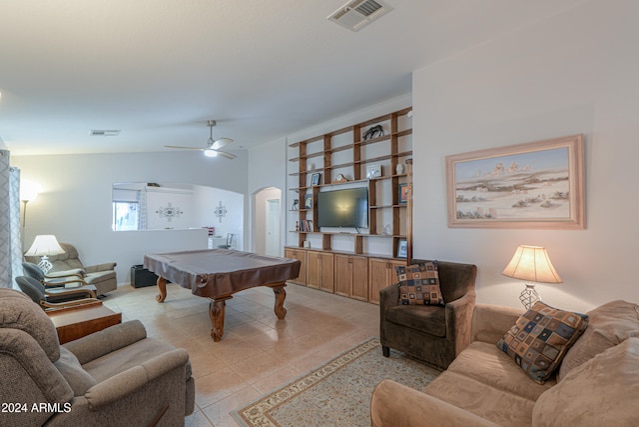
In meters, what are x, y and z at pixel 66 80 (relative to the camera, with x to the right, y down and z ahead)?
(-2.35, -1.23, 2.66)

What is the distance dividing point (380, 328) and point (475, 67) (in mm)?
2934

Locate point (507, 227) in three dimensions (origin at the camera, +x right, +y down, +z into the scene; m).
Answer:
(1.88, 0.14, 2.87)

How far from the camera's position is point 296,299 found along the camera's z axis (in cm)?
483

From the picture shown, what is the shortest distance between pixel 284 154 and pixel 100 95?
3.94 meters

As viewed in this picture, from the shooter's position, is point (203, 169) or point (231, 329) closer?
point (231, 329)

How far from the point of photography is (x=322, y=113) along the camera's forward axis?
197 inches

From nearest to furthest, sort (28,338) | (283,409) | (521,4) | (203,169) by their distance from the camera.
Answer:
(28,338) → (283,409) → (521,4) → (203,169)

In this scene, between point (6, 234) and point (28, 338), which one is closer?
point (28, 338)

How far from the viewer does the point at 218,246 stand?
9.57 m

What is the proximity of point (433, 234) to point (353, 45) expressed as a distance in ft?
7.42

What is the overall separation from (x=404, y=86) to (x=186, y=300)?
4.74 metres

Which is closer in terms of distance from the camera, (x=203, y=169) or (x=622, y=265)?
(x=622, y=265)

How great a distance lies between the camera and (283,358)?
9.13 feet

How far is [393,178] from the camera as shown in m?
4.60

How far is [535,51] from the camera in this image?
8.89 ft

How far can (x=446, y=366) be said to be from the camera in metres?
2.40

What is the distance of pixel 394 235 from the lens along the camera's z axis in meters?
4.48

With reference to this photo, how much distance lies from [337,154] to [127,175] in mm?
4393

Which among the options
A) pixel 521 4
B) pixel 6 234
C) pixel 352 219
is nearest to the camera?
pixel 521 4

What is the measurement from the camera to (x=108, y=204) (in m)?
5.78

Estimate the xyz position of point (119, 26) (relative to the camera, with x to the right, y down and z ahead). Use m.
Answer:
(-1.47, -1.37, 2.11)

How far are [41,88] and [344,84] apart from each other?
3206 millimetres
